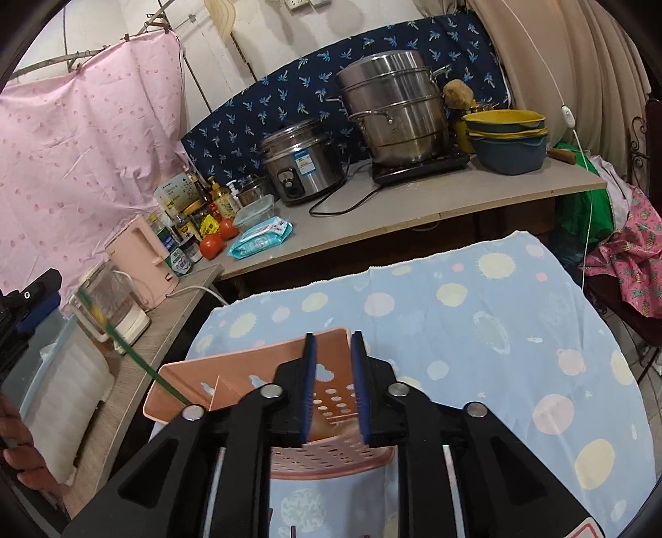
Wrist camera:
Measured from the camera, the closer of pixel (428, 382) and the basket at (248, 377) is the basket at (248, 377).
